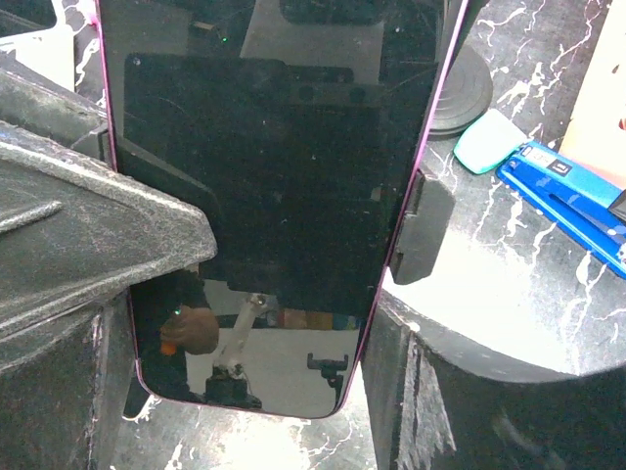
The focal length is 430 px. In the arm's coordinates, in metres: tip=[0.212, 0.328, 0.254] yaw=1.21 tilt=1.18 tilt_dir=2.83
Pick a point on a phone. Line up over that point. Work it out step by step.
Phone: at (272, 93)
Spot straight below the gripper: (249, 289)
Gap right in the picture ≈ 0.016 m
Gap up in the picture ≈ 0.028 m
Picture right, in the arm's axes = (cos(yaw), sin(yaw)) = (cos(1.21), sin(1.21)) = (0.353, 0.936)
Picture up, in the arm's axes = (-sin(yaw), cos(yaw)) = (-0.936, 0.353)
Move = gap right × picture right + gap up × picture up = 0.016 × (0.353, 0.936) + 0.028 × (-0.936, 0.353) = (-0.021, 0.025) m
New position = tip + move = (0.212, 0.328) + (-0.021, 0.025) = (0.191, 0.353) m
Length of the move = √((-0.021)² + 0.025²) = 0.033 m
Lined up before moving (within 0.02 m)? 0.033 ≥ 0.02, so no
